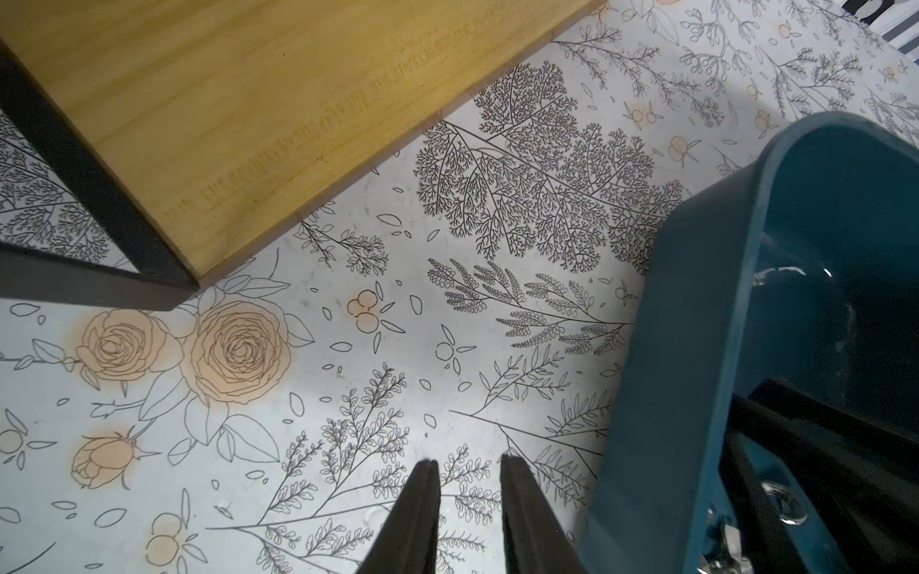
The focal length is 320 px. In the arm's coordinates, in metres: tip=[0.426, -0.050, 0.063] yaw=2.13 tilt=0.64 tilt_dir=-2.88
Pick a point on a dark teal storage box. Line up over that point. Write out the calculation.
Dark teal storage box: at (805, 226)
Where the gripper would land: (439, 424)
Gap right in the image ≈ 0.201 m
Gap up in the image ≈ 0.093 m
Image right, in the arm's axes = (cos(yaw), sin(yaw)) = (cos(2.13), sin(2.13)) = (-0.531, 0.848)
Image up, in the arm's axes = (-sin(yaw), cos(yaw)) = (-0.848, -0.531)
Move = gap right · image right + gap up · image up = 0.201 · (-0.531, 0.848) + 0.093 · (-0.848, -0.531) = (-0.186, 0.121) m
Target = tip + move = (0.426, -0.050) + (-0.186, 0.121) = (0.240, 0.071) m
Length of the move = √((-0.186)² + 0.121²) = 0.222 m
Already lined up (within 0.02 m)? 0.222 ≥ 0.02, so no
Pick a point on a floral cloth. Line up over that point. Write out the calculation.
Floral cloth: at (215, 435)
Where the gripper would land: (439, 424)
Gap right in the image ≈ -0.088 m
Gap up in the image ≈ 0.001 m
Image right, in the arm's axes = (cos(yaw), sin(yaw)) = (cos(2.13), sin(2.13)) = (-0.531, 0.848)
Image up, in the arm's axes = (-sin(yaw), cos(yaw)) = (-0.848, -0.531)
Move = gap right · image right + gap up · image up = -0.088 · (-0.531, 0.848) + 0.001 · (-0.848, -0.531) = (0.046, -0.075) m
Target = tip + move = (0.426, -0.050) + (0.046, -0.075) = (0.472, -0.125) m
Length of the move = √(0.046² + (-0.075)²) = 0.088 m
Already lined up (within 0.02 m)? 0.088 ≥ 0.02, so no
